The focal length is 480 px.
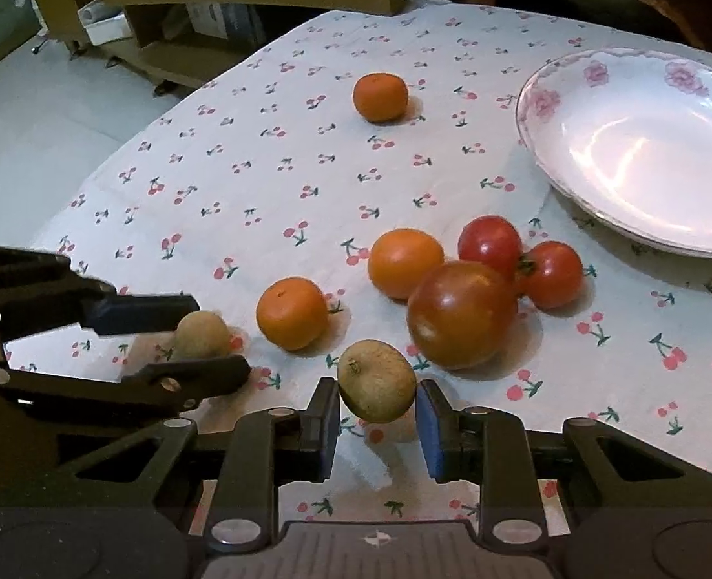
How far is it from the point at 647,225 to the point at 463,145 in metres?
0.119

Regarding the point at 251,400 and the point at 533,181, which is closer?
the point at 251,400

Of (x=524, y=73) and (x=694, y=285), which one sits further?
(x=524, y=73)

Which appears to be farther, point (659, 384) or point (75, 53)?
point (75, 53)

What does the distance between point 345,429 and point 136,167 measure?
252 millimetres

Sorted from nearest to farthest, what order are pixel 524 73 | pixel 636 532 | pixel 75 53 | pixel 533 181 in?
pixel 636 532 < pixel 533 181 < pixel 524 73 < pixel 75 53

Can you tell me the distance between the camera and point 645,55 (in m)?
0.248

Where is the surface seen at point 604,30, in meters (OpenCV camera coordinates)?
(0.213, -0.225, 0.330)

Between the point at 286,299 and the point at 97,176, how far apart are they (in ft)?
0.743

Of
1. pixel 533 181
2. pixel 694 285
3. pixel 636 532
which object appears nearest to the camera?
pixel 636 532

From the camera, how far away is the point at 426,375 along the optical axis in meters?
0.191

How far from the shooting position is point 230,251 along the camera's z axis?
0.253 metres

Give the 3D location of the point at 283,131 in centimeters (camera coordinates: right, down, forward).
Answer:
(-5.0, -10.7, 31.3)

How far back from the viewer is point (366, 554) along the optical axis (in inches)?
1.97

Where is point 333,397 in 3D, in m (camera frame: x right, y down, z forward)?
(-0.006, 0.028, 0.123)

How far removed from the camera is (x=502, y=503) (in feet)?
0.206

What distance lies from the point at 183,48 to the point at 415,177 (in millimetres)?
752

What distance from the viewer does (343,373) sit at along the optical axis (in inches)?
5.35

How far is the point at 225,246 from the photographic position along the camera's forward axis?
25.5cm

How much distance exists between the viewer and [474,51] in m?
0.338

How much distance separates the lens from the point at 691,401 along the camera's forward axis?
0.155 m

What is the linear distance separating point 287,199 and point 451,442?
20.1cm

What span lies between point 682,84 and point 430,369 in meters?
0.254
